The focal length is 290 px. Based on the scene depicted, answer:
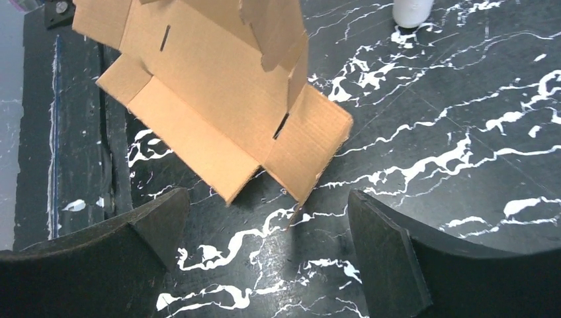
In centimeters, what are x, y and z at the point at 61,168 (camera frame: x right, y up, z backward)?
(-26.6, -0.8, -34.3)

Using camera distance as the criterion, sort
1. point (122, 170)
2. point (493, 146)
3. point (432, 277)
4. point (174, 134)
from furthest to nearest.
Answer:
1. point (122, 170)
2. point (174, 134)
3. point (493, 146)
4. point (432, 277)

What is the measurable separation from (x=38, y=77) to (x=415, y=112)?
0.485m

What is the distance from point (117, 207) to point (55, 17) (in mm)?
321

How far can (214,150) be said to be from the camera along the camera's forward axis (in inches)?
11.00

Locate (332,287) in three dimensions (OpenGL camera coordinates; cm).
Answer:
(4.2, -10.4, -23.6)

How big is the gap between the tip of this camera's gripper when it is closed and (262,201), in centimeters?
12.3

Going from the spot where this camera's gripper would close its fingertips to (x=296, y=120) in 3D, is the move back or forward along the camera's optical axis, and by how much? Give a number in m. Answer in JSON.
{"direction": "forward", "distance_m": 0.078}

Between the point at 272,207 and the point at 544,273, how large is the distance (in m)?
0.230

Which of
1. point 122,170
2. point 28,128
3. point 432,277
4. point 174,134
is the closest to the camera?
point 432,277

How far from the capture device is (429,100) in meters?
0.259

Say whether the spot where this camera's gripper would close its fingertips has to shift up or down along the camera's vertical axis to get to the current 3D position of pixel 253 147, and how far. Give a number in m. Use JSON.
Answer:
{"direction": "up", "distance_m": 0.031}

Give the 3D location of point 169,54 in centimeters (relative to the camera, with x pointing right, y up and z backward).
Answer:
(-11.8, 11.3, -30.2)

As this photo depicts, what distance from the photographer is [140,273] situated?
99 mm

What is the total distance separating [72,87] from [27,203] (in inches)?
6.15

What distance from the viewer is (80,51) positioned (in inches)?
15.53

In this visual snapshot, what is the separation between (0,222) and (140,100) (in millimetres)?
229

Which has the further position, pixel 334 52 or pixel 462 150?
pixel 334 52

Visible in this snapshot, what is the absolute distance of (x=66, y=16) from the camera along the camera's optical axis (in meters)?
0.413

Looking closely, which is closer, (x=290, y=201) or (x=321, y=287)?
(x=321, y=287)

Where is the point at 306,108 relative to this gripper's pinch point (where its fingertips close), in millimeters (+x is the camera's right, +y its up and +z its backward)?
(27, 59, -71)

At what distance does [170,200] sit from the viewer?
0.127m

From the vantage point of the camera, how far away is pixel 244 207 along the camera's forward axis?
0.273 m

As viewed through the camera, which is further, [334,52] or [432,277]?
[334,52]

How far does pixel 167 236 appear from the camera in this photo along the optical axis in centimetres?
12.2

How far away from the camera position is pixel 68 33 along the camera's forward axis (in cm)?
41.0

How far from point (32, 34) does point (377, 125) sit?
51.2cm
